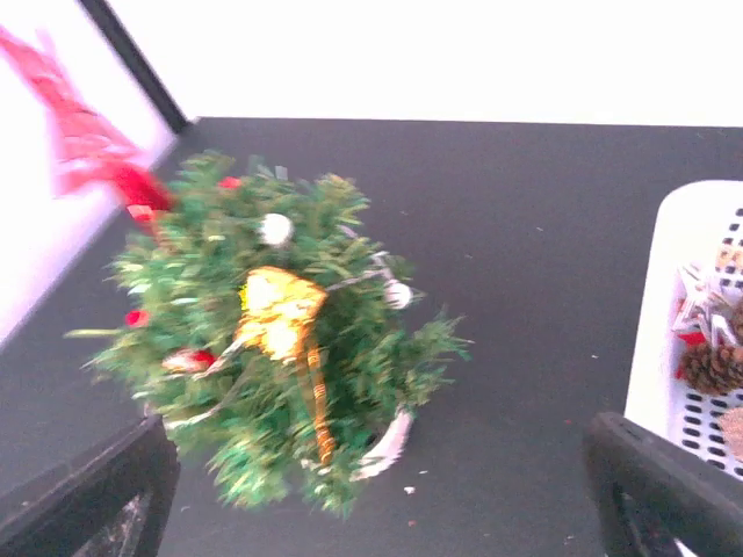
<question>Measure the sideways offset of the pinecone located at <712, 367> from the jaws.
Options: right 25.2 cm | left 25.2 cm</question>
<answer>right 25.2 cm</answer>
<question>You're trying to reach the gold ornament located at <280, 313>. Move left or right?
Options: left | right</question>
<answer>left</answer>
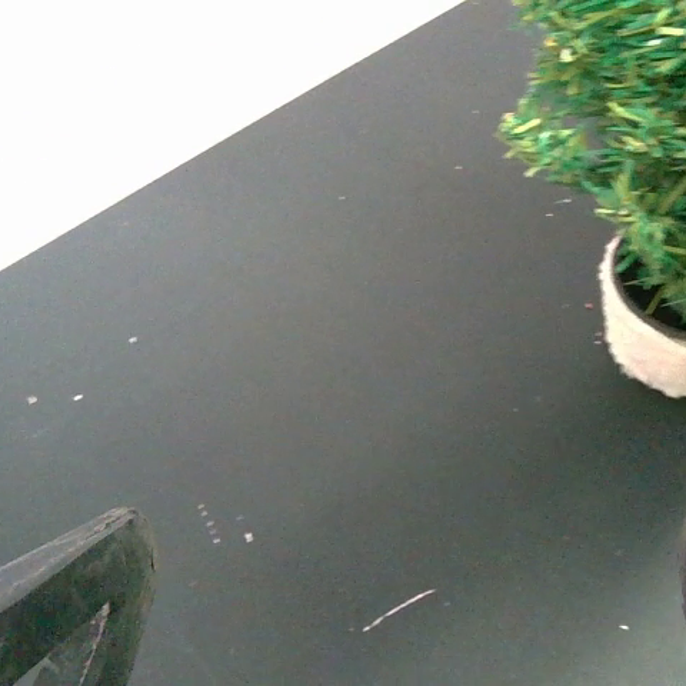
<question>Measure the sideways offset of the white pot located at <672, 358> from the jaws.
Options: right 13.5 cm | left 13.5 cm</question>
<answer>right 13.5 cm</answer>
